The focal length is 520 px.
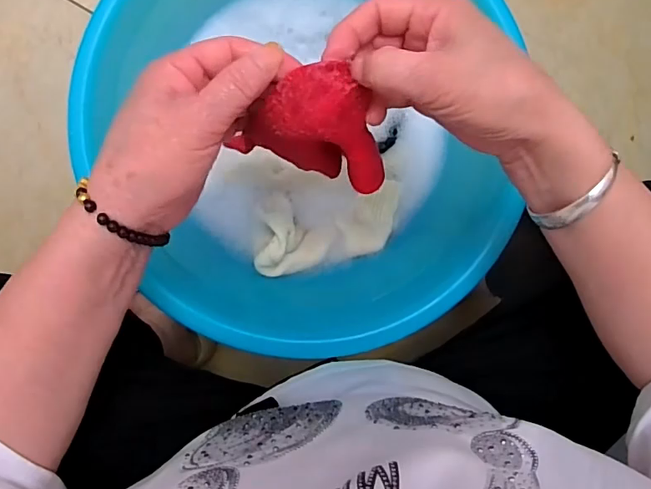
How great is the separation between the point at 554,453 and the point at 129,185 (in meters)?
0.248

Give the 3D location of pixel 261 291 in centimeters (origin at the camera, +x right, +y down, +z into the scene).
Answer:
(-5.6, 4.2, 45.3)

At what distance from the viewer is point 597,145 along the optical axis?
0.231 meters

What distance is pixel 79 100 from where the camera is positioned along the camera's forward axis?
0.346 metres

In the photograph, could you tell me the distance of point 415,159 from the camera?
1.600ft

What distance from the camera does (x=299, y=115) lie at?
0.851 ft

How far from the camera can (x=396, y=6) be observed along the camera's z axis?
237 mm

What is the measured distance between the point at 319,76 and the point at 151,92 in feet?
0.277

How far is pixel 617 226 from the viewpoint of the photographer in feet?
0.783

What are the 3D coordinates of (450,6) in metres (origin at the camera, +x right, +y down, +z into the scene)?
(0.063, -0.115, 0.230)

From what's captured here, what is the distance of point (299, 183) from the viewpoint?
19.20 inches

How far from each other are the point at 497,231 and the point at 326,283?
0.159 metres

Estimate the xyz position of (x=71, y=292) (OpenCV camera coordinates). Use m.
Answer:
(-0.124, 0.028, 0.232)

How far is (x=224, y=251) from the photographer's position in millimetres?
468

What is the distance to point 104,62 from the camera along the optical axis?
0.350 meters

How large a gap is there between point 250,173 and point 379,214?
13.0 cm
